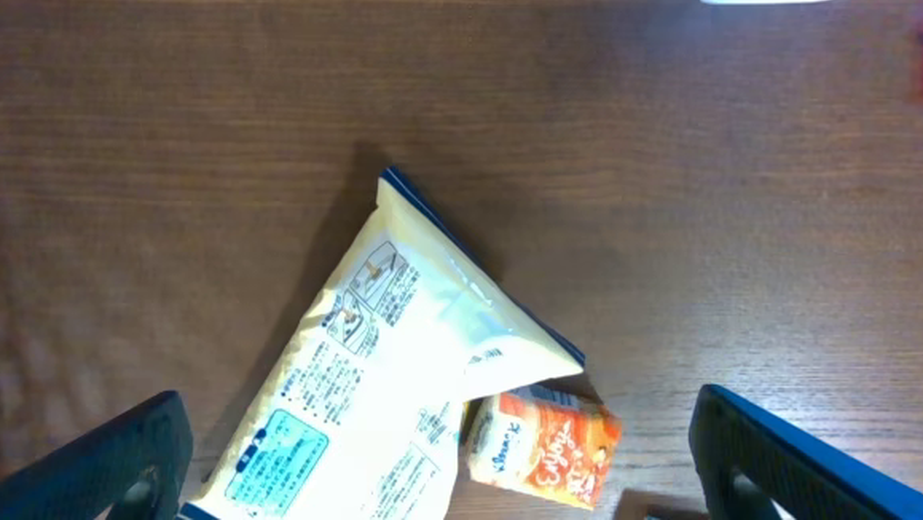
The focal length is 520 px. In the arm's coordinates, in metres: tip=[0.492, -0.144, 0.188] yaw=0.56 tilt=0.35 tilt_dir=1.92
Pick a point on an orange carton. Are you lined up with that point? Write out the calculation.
Orange carton: at (544, 434)
Where the gripper would land: (417, 273)
Gap right in the picture ≈ 0.069 m
Gap up in the picture ≈ -0.093 m
Picture right, in the arm's axes = (cos(yaw), sin(yaw)) = (cos(0.56), sin(0.56)) = (0.847, 0.531)
Picture up, in the arm's axes = (-sin(yaw), cos(yaw)) = (-0.531, 0.847)
Move = gap right × picture right + gap up × picture up = 0.069 × (0.847, 0.531) + (-0.093) × (-0.531, 0.847) = (0.108, -0.042) m
Target = tip + move = (0.492, -0.144) + (0.108, -0.042) = (0.600, -0.186) m
Length of the move = √(0.108² + (-0.042)²) = 0.116 m
Lined up (within 0.02 m)? 0.116 ≥ 0.02, so no
